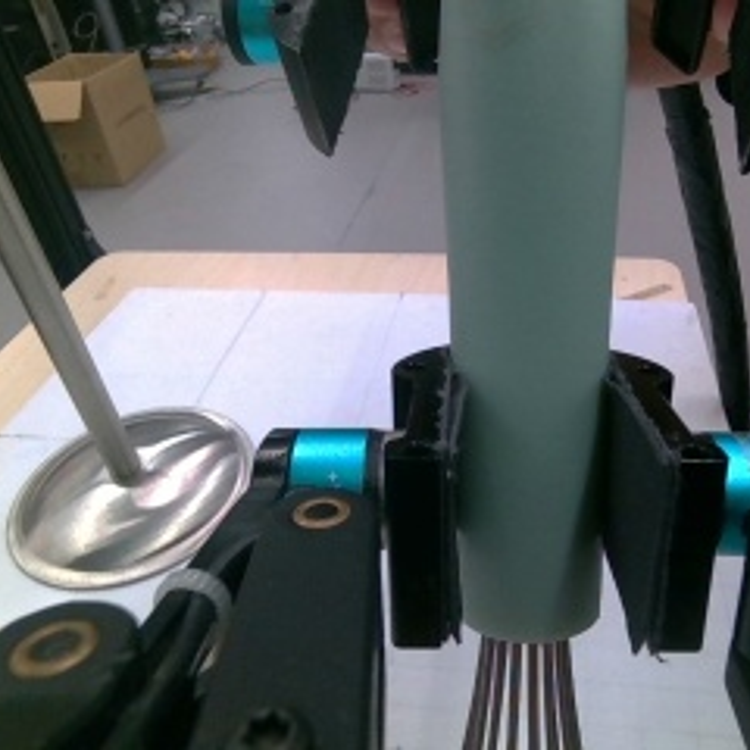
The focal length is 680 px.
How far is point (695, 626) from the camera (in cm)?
7.6
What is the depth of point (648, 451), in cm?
7.7
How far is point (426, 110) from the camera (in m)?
2.76
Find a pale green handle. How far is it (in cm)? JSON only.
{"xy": [529, 51], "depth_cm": 7.7}
